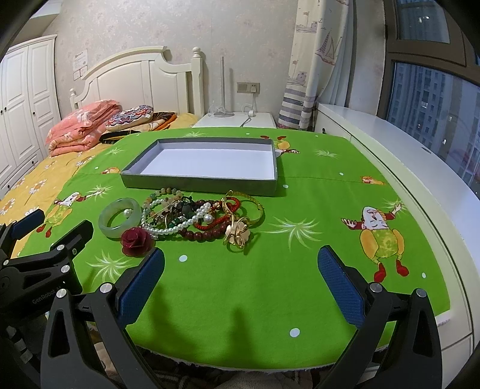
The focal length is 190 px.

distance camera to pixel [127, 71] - 107 cm.
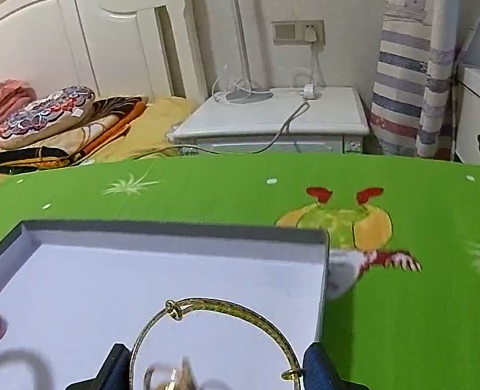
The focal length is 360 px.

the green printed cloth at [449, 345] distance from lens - 18 cm.
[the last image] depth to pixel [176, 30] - 117 cm.
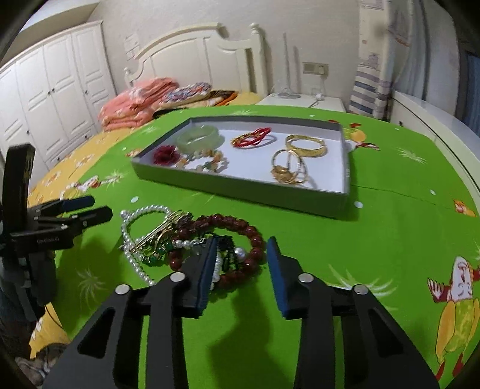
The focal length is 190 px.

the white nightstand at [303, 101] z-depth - 94 cm.
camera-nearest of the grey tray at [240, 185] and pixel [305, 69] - The grey tray at [240, 185].
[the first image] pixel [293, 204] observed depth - 28 cm.
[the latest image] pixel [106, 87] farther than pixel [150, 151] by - 128 cm.
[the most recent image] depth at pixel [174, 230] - 16 cm.
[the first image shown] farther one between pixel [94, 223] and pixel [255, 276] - Pixel [94, 223].
